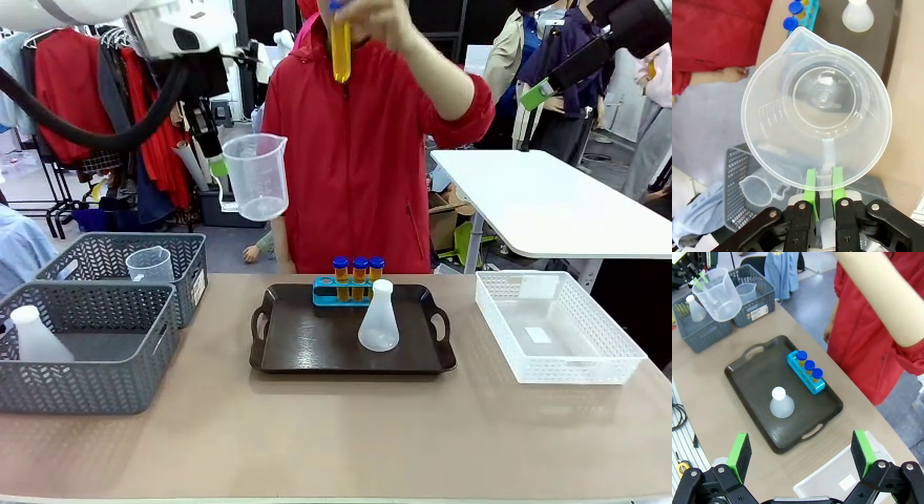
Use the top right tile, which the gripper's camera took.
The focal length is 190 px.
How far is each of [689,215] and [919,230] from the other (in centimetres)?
155.5

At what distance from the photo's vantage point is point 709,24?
1.440ft

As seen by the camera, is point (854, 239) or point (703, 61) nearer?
point (854, 239)

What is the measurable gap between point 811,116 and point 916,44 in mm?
430

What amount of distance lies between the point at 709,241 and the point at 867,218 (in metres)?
3.017

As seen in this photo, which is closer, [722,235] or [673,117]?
[722,235]

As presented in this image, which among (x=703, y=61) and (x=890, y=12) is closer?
(x=890, y=12)

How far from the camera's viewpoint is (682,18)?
1.173 feet

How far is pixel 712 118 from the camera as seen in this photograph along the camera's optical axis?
178.9 centimetres

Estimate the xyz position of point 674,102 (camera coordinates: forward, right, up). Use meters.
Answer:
(1.929, -1.473, 0.281)

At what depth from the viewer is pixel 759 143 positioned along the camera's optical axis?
12.9cm

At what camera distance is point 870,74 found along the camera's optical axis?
100 mm

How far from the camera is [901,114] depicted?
0.460 m

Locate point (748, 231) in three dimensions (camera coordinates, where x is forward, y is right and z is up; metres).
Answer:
(0.086, -0.026, -0.054)

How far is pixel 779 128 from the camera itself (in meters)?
0.157

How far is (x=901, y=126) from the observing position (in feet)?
1.526

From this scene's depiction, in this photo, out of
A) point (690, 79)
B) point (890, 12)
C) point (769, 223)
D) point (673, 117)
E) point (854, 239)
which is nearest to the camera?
point (854, 239)

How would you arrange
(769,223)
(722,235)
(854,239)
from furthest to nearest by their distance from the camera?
(722,235) > (769,223) > (854,239)

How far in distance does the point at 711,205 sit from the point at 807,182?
152.4 cm

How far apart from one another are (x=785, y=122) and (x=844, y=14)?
38.1 centimetres

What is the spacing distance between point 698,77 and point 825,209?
1.990ft

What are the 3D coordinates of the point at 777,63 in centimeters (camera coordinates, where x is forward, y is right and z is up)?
(11.6, -1.3, 3.9)

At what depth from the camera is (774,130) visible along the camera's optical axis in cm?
15.1
